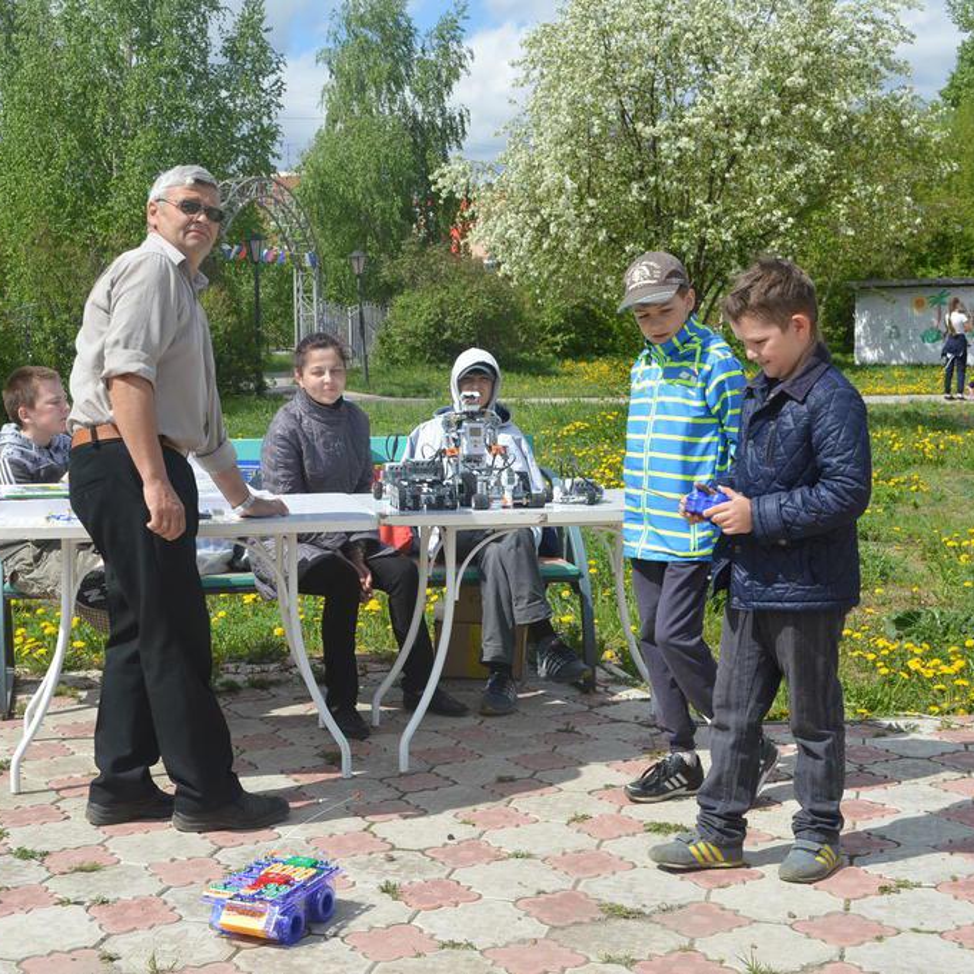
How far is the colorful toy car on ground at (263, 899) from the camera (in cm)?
355.7
